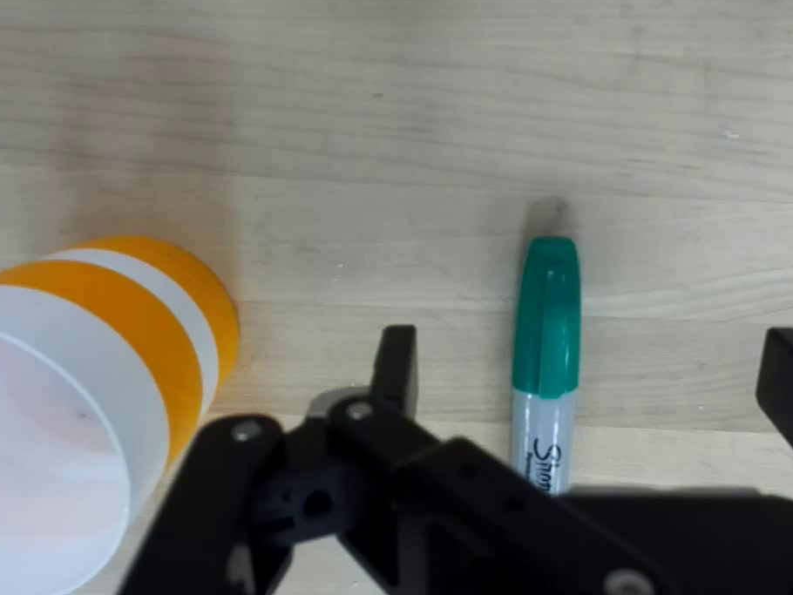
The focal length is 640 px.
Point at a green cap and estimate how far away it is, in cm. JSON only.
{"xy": [546, 334], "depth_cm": 20.7}
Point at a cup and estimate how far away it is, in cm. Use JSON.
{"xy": [73, 354], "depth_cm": 13.8}
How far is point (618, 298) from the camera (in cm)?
22.0
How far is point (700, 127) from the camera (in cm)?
20.3
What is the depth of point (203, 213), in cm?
20.8
